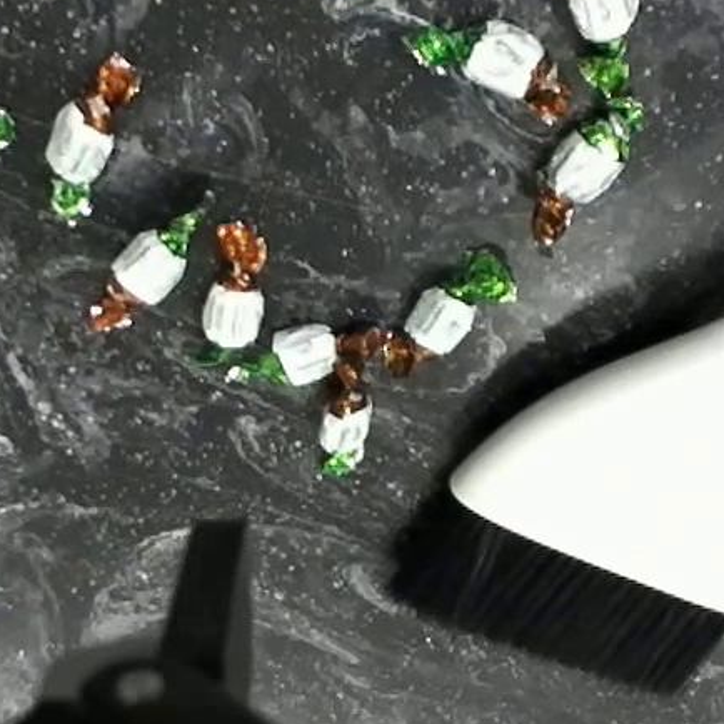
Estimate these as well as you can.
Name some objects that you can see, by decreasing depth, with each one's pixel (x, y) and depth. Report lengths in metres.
1. wrapped candy: [344, 429]; 0.456 m
2. wrapped candy: [299, 356]; 0.440 m
3. wrapped candy: [442, 316]; 0.432 m
4. wrapped candy: [234, 309]; 0.431 m
5. wrapped candy: [154, 262]; 0.422 m
6. wrapped candy: [591, 159]; 0.400 m
7. wrapped candy: [80, 142]; 0.395 m
8. wrapped candy: [504, 59]; 0.386 m

